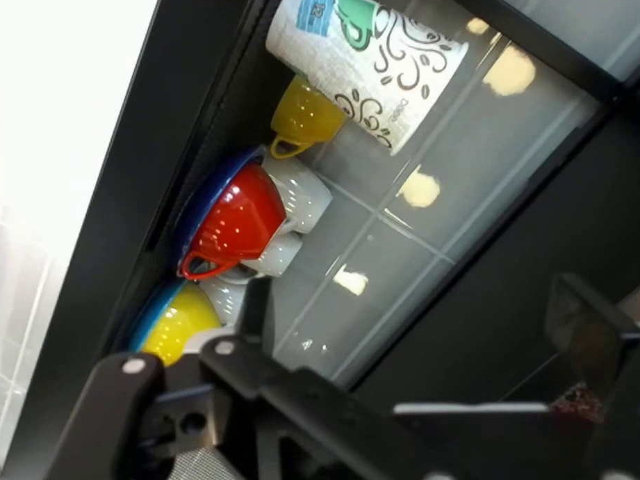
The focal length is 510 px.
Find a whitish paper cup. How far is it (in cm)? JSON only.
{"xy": [378, 61], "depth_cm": 31.2}
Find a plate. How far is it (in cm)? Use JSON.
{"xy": [217, 181], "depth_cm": 38.7}
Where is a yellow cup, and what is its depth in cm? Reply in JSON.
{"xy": [306, 119], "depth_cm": 53.8}
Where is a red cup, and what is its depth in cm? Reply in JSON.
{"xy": [245, 218], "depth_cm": 41.1}
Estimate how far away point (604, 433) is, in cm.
7.8
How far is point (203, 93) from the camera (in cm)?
30.4
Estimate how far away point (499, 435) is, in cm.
8.9
